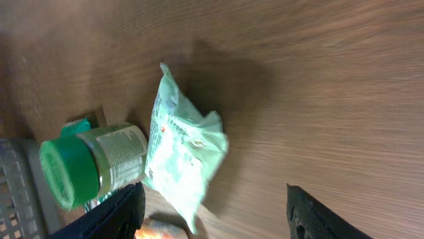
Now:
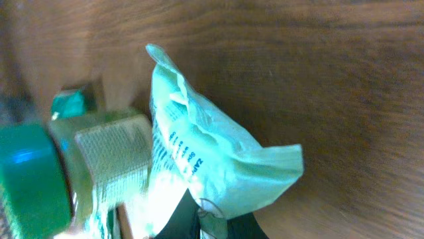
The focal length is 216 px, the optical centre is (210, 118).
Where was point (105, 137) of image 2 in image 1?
[113, 137]
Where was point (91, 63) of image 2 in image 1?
[93, 97]
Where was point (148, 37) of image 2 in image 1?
[134, 76]
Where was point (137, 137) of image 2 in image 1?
[133, 137]
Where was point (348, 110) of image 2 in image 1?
[231, 99]
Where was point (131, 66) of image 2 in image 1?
[124, 94]
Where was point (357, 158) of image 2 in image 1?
[239, 120]
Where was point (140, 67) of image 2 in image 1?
[130, 94]
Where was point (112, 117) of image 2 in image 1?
[116, 128]
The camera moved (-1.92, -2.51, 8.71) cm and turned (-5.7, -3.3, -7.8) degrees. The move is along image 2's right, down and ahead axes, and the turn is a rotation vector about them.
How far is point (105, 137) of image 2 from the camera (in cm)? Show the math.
Same point in image 1: (113, 137)
Lens distortion: small
Without the rotation = (113, 137) rotated by (5.7, 3.3, 7.8) degrees = (127, 103)
Shift in y = 103 - 137 = -34 px
Pixels from centre = 103 - 118 = -15 px
Depth = (focal length * move down - pixels from centre * move ahead) / shift = (216 * (-2.51) - (-15) * 8.71) / (-34) = (-542.16 - (-130.65)) / (-34) = -411.51 / (-34) = 12.1 cm
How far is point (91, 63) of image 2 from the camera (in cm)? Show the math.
Same point in image 1: (93, 97)
Lens distortion: small
Without the rotation = (93, 97) rotated by (5.7, 3.3, 7.8) degrees = (112, 61)
Shift in x = 112 - 91 = 21 px
Pixels from centre = 112 - 210 = -98 px
Depth = (focal length * move right - pixels from centre * move ahead) / shift = (216 * (-1.92) - (-98) * 8.71) / 21 = (-414.72 - (-853.58)) / 21 = 438.86 / 21 = 20.9 cm
